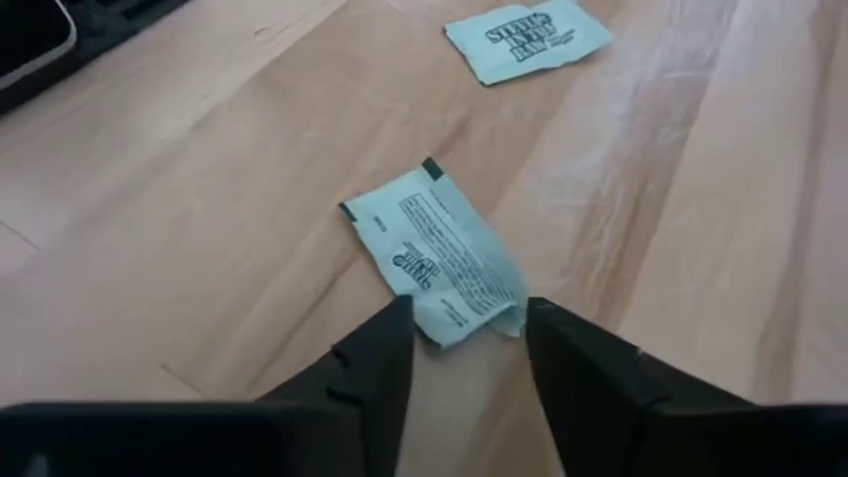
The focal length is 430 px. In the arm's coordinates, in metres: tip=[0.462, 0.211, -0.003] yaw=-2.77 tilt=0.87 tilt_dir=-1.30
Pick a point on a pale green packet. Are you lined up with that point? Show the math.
Pale green packet: pixel (433, 245)
Where the gripper would land if it went straight down: (467, 314)
Gap right in the picture ≈ -0.008 m
Gap up in the picture ≈ 0.018 m
Picture right, in the arm's axes = (cos(yaw), sin(yaw)) = (cos(-2.77), sin(-2.77)) = (-0.932, -0.363)
Picture up, in the arm's axes = (-sin(yaw), cos(yaw)) = (0.363, -0.932)
Move = gap right * picture right + gap up * picture up = -0.008 * (-0.932, -0.363) + 0.018 * (0.363, -0.932) = (0.014, -0.014) m
New position = tip + move = (0.462, 0.211) + (0.014, -0.014) = (0.476, 0.197) m
Distance to move = sqrt(0.014^2 + (-0.014)^2) = 0.01980 m
Lined up (within 0.02 m)? 0.01980 < 0.02, so yes
